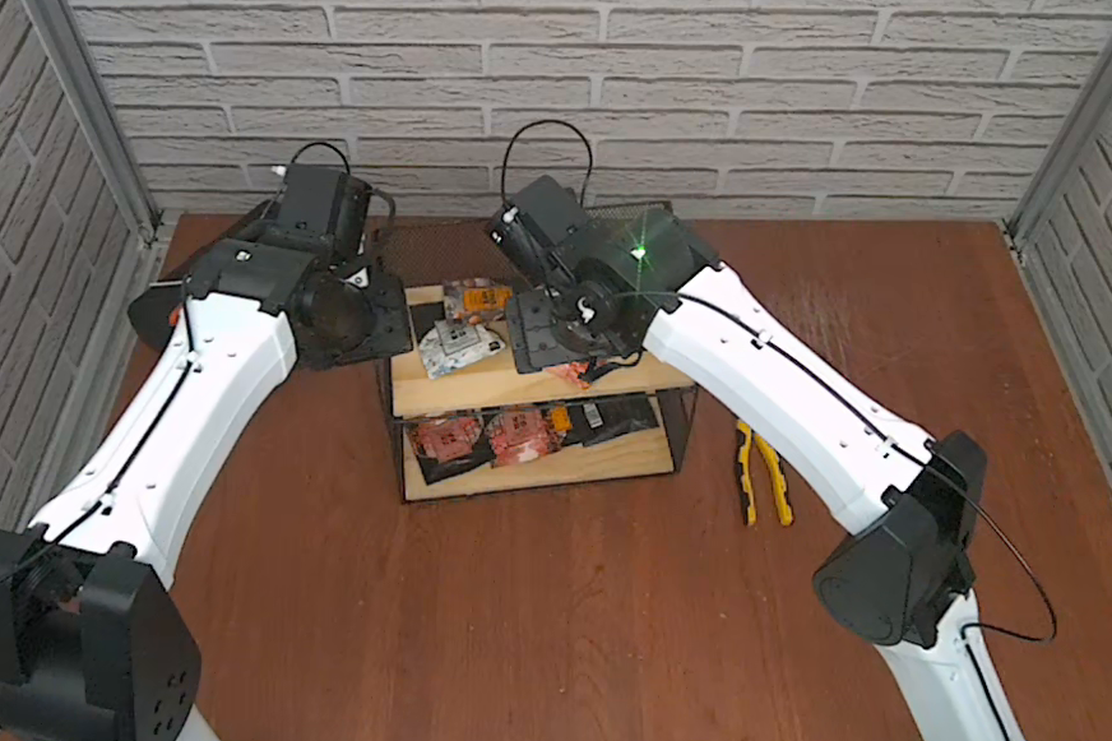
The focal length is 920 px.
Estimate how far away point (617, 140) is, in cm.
117.3
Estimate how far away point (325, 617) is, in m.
0.897
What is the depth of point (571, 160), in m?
1.193
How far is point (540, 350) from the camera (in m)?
0.761
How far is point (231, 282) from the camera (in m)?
0.578
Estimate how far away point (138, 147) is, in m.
1.182
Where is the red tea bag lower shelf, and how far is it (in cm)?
(443, 439), 99.3 cm
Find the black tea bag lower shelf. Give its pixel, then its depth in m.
(596, 418), 1.009 m
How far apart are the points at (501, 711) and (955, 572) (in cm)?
43.8
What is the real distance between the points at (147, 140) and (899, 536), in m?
1.013
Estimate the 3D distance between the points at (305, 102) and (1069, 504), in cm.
97.5
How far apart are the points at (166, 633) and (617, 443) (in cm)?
61.4
